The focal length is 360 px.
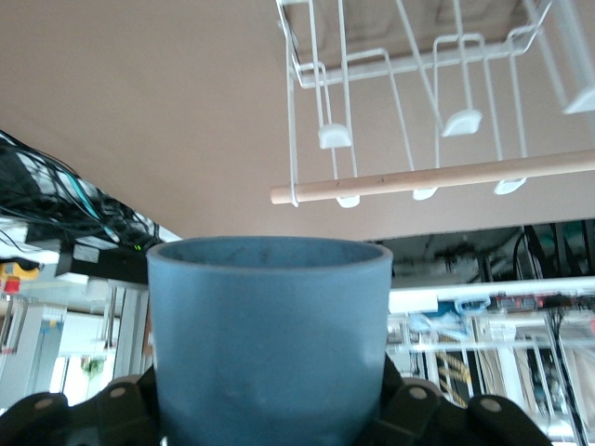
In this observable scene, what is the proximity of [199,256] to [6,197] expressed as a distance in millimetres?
650

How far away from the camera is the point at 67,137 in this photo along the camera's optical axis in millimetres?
488

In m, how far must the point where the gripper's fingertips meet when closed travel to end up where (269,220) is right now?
0.65

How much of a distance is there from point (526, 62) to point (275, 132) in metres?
0.30

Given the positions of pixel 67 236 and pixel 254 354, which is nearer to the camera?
pixel 254 354

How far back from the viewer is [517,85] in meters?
0.40

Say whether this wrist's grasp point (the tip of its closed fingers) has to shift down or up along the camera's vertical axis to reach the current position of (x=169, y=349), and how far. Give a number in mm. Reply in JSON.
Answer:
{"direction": "up", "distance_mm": 31}

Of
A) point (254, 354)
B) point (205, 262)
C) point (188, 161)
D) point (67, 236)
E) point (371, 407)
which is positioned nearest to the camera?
point (254, 354)

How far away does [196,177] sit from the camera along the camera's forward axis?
60.7 centimetres

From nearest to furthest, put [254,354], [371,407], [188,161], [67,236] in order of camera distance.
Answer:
[254,354]
[371,407]
[188,161]
[67,236]

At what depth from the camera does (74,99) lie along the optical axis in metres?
0.42

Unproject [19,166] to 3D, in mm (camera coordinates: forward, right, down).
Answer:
(545, -430, -92)

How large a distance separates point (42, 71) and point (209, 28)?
195mm

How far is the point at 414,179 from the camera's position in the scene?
0.841 ft

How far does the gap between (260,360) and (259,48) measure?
0.35 meters

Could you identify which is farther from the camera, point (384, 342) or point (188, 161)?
point (188, 161)

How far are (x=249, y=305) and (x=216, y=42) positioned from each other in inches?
13.44

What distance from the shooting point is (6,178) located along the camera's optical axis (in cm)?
56.4

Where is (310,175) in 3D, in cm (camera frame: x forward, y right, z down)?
(61.0, 1.8, -8.8)

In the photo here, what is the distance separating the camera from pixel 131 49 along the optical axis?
1.166 feet

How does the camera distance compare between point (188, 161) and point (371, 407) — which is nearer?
point (371, 407)

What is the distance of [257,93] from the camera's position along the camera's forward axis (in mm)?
418

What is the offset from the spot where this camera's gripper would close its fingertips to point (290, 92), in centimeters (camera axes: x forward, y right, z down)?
(21.8, 0.0, -20.5)

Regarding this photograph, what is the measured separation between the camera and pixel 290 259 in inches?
6.06

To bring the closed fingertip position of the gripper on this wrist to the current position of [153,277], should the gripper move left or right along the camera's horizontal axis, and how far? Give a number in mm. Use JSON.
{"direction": "left", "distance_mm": 29}

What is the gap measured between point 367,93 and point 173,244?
0.36m

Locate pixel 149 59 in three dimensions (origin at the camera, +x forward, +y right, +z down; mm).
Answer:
(369, -156, -172)
